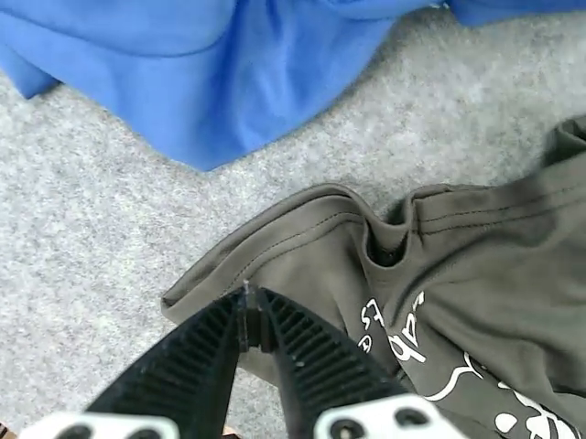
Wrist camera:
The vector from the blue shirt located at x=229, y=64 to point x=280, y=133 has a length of 3.4 cm.
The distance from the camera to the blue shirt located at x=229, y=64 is 16.0 cm.
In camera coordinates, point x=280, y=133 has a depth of 17.4 cm.
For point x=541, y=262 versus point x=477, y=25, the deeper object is point x=541, y=262.
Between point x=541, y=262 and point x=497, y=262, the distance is 4.3 cm.
